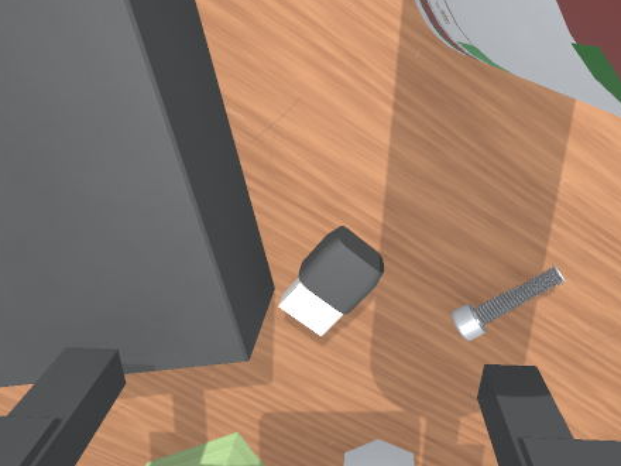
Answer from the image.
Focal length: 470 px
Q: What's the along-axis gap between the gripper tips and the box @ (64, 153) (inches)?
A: Estimated 0.7 in.
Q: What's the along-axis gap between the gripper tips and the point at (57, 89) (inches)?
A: Estimated 0.7 in.
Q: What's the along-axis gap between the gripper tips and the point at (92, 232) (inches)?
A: Estimated 0.7 in.
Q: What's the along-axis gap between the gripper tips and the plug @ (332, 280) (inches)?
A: Estimated 1.7 in.
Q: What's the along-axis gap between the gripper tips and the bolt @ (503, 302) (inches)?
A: Estimated 2.0 in.
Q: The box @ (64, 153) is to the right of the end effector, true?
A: Nope
